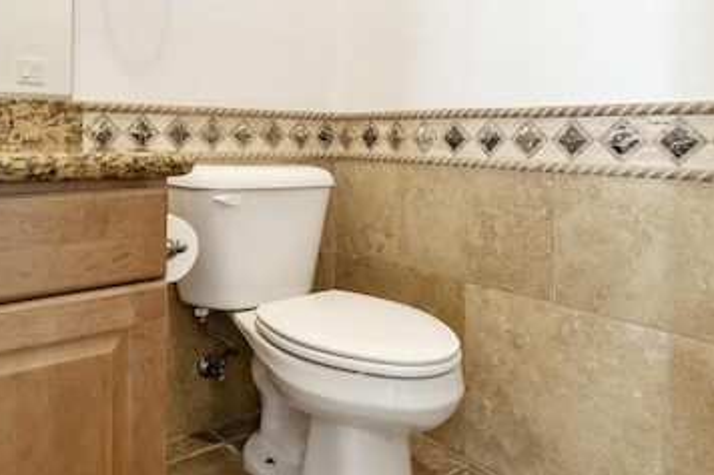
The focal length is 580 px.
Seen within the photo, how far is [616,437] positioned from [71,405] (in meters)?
1.07

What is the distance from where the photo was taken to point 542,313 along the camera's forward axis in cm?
141

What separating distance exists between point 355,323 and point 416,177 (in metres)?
0.52

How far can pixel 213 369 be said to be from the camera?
1587mm

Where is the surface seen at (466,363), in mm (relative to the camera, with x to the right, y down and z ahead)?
(267, 311, 1568)

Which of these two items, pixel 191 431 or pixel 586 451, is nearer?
pixel 586 451

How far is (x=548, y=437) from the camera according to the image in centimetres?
143

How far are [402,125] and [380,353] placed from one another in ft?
2.48

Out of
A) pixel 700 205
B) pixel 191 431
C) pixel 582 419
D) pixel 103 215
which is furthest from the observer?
pixel 191 431

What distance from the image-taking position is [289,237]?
1.48 m

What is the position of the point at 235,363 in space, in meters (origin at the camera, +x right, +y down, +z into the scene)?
(-0.36, 0.36, 1.72)

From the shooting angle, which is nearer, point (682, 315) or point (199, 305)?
point (682, 315)

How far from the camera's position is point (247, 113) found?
1608 millimetres

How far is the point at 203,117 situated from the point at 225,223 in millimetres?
345

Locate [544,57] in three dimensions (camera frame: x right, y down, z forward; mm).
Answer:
(420, -415, 1333)

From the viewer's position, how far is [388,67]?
1.66 m

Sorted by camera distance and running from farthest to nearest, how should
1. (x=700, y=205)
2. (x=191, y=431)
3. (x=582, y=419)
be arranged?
(x=191, y=431), (x=582, y=419), (x=700, y=205)

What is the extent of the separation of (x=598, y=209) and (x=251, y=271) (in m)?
0.79

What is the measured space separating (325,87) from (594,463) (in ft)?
3.92

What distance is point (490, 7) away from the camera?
141cm

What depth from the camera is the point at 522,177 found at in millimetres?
1400

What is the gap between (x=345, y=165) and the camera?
182 centimetres

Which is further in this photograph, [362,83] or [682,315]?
[362,83]
